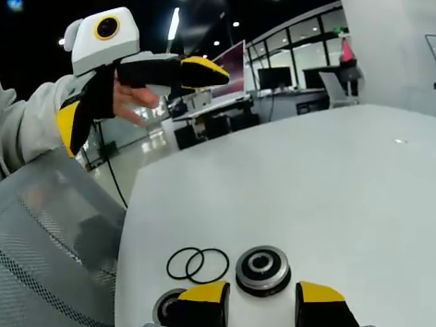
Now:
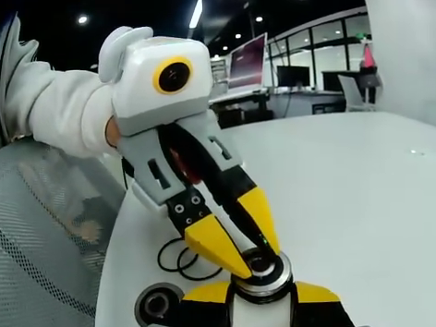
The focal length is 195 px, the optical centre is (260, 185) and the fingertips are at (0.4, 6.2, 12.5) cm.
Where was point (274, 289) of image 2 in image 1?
[274, 282]
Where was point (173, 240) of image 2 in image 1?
[180, 250]
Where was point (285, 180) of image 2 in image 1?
[278, 183]
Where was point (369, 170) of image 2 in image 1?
[357, 164]
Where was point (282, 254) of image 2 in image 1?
[279, 251]
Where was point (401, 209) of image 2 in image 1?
[390, 197]
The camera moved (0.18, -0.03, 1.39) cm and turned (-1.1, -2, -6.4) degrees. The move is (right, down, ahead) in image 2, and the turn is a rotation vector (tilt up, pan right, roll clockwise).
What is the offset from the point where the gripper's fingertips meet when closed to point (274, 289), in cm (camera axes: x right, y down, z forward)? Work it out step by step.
Same point in image 1: (274, 282)
Lens distortion: too large to triangulate
Depth ≈ 11.1 cm
Right of the camera ≈ 0.9 cm
Down from the camera ≈ 6.6 cm
From the fingertips = (right, down, depth) − fingertips = (0.9, 6.6, 11.1) − (0.4, 6.2, 12.5) = (0.5, 0.4, -1.4) cm
Would closing now pinch that exact spot? yes
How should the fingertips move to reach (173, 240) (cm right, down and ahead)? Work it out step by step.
Same point in image 1: (180, 250)
Lens distortion: too large to triangulate
Depth ≈ 18.0 cm
Right of the camera ≈ -8.9 cm
Down from the camera ≈ 5.6 cm
From the fingertips = (right, down, depth) − fingertips = (-8.9, 5.6, 18.0) − (0.4, 6.2, 12.5) = (-9.3, -0.6, 5.5) cm
Would closing now pinch that exact spot? no
